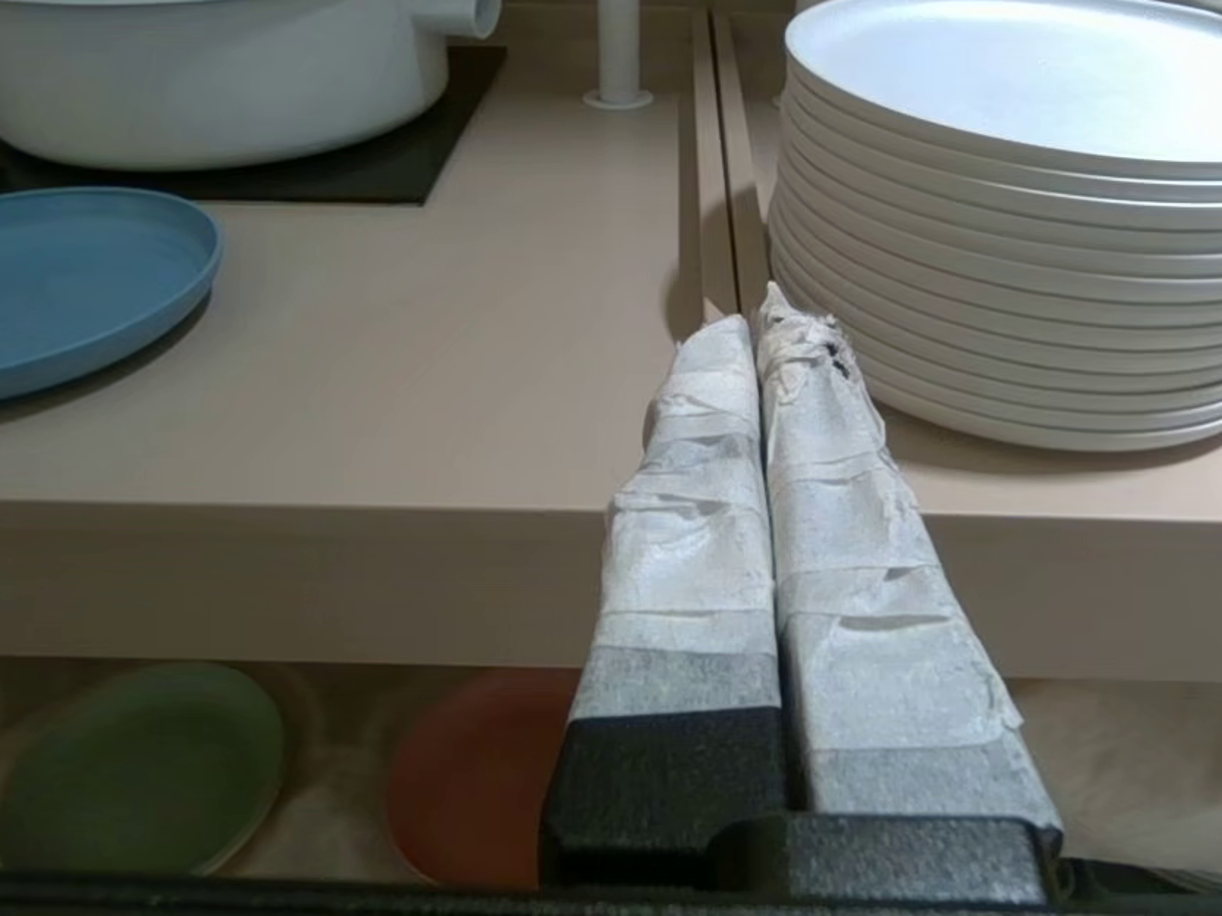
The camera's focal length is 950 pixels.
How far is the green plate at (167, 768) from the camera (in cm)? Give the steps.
Real size ≈ 19.5 cm
Edge pixels: (15, 768), (284, 768)
Size in the image = 284 - 15 = 269 px
Depth = focal length * real size / size in the image = 950 * 19.5 / 269 = 68.9 cm
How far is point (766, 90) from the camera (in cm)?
66.1
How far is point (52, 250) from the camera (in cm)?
47.1
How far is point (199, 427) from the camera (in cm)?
36.5
